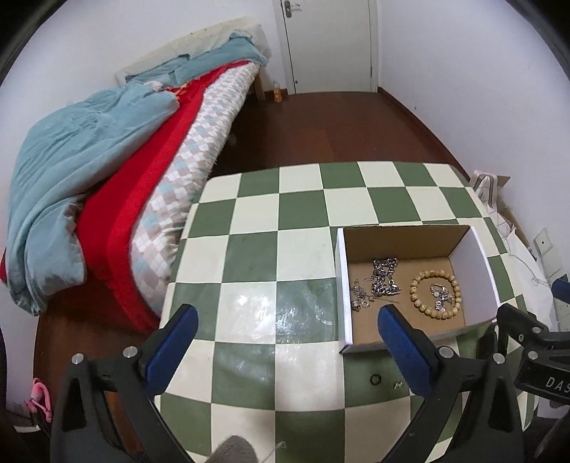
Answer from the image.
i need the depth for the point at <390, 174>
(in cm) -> I'd estimate 36.8 cm.
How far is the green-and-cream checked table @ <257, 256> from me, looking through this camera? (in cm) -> I'd say 30.3 cm.
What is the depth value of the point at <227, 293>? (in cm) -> About 27.6 cm from the camera.
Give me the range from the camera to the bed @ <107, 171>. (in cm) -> Close to 41.4 cm.
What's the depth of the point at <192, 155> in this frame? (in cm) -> Roughly 49.5 cm from the viewpoint.
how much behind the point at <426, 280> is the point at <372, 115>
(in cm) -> 119.8 cm more distance.
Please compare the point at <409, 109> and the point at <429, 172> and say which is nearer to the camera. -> The point at <429, 172>.
